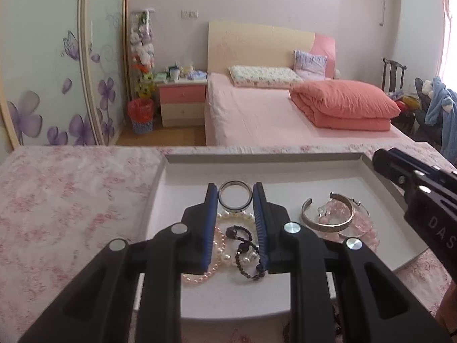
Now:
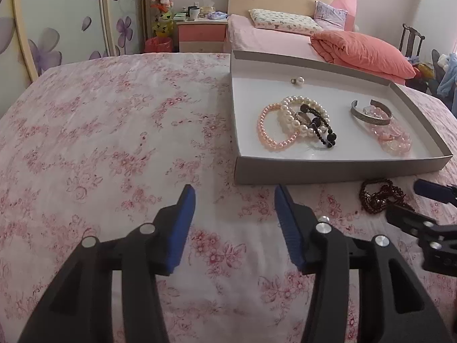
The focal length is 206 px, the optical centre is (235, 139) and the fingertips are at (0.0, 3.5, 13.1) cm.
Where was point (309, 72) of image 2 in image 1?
[255, 168]
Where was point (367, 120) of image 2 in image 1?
[318, 229]
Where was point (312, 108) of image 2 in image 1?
[243, 228]
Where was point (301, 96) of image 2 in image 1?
[233, 210]
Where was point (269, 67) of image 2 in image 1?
[207, 169]
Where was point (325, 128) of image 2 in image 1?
[254, 255]
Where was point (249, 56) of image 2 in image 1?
[182, 160]
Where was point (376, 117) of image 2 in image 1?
[330, 222]
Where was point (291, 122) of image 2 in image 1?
[213, 250]
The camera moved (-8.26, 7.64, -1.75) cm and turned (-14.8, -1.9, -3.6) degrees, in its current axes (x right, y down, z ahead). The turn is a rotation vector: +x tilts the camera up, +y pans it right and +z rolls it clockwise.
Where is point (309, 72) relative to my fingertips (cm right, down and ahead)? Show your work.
Match in image 1: (255, 168)
Lens distortion: too large to triangulate
Estimated depth ≈ 31.0 cm
Right of the camera ≈ 12.1 cm
Down from the camera ≈ -10.9 cm
Offset = (right, down, depth) − fingertips = (12.1, -10.9, 31.0) − (0.0, 3.5, 13.1) = (12.1, -14.4, 17.9) cm
Between the fingers? no
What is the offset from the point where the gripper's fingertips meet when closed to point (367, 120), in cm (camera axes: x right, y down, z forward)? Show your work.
Match in image 1: (318, 229)
Lens distortion: too large to triangulate
Estimated depth ≈ 23.7 cm
Right of the camera ≈ 17.8 cm
Down from the camera ≈ -2.5 cm
Offset = (right, down, depth) − fingertips = (17.8, -2.5, 23.7) − (0.0, 3.5, 13.1) = (17.8, -6.0, 10.6) cm
Between the fingers? no
